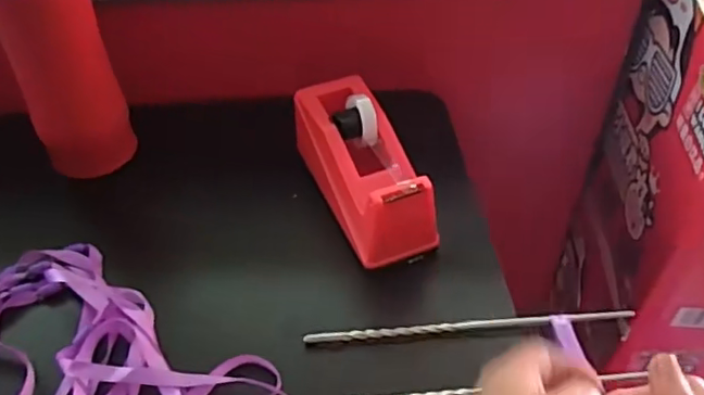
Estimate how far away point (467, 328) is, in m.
0.435
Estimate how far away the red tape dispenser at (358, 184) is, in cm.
49.7
